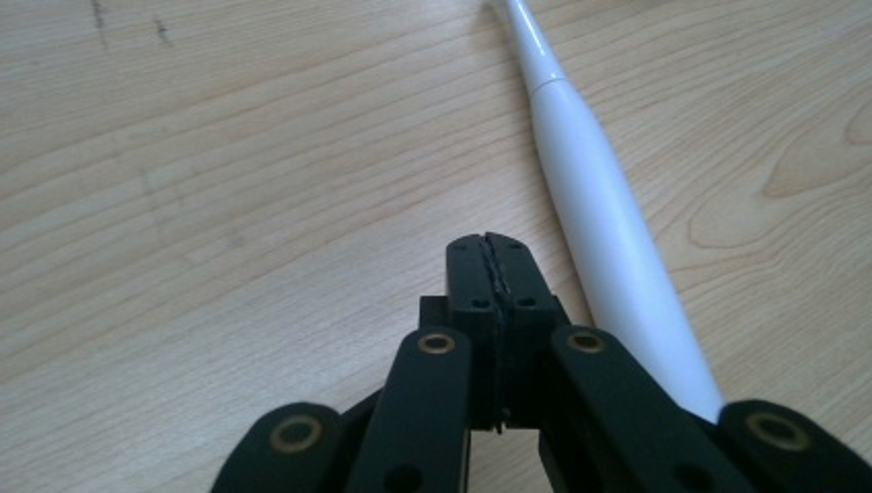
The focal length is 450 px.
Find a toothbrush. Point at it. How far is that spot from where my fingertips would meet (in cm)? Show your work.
Where the fingertips would meet: at (476, 254), depth ~ 11.2 cm
Toothbrush: at (597, 194), depth ~ 14.2 cm
Forward = object depth - fingertip depth = 14.2 - 11.2 = 3.0 cm
Right of the fingertips ~ 4.1 cm
Down from the fingertips ~ -1.9 cm
Total distance = sqrt(forward**2 + right**2 + down**2) = sqrt(3.0**2 + 4.1**2 + (-1.9)**2) = 5.4 cm
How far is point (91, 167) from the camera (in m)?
0.153
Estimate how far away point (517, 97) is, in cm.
18.3
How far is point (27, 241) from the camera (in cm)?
14.0
